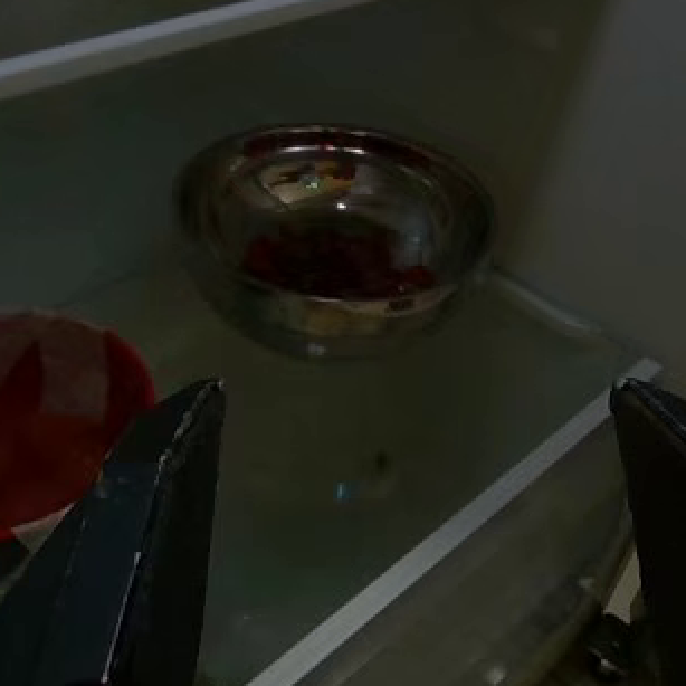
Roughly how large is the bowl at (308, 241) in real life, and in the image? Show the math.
Real span ≈ 17.6 cm
Endpoints: (186, 241), (490, 241)
Apparent span = 490 − 186 = 304 px
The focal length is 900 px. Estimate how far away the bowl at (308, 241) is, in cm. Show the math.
Distance from the camera = focal length × real span / apparent span = 900 × 17.6 / 304 = 52.1 cm
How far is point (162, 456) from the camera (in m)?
0.085
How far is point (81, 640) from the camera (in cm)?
6.7
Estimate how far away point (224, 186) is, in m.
0.506
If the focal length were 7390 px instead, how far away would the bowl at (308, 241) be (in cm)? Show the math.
Distance from the camera = focal length × real span / apparent span = 7390 × 17.6 / 304 = 427.8 cm
